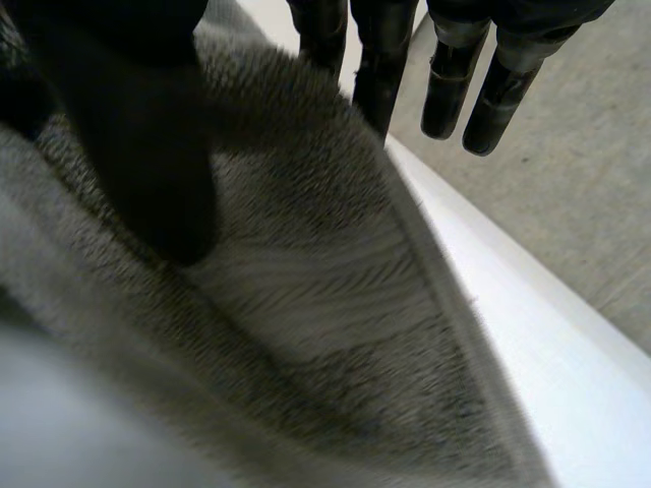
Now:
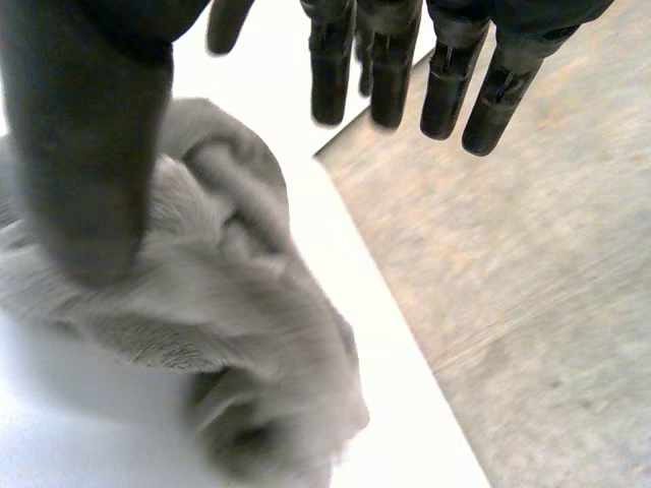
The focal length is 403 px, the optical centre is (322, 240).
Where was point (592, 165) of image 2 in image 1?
out of view
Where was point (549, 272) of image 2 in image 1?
out of view
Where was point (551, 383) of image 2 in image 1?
out of view
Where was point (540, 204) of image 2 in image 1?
out of view
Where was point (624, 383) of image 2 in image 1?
out of view
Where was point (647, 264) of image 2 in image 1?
out of view
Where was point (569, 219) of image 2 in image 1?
out of view
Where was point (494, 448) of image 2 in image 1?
out of view
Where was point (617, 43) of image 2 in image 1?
out of view
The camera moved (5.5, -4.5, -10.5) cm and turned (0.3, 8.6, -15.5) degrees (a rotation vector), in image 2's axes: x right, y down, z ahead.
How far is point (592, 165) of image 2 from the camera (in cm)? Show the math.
In image 1: out of view, so can't triangulate
Estimated depth: about 60.7 cm
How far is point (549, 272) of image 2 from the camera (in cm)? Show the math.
In image 1: out of view, so can't triangulate
Estimated depth: about 59.3 cm
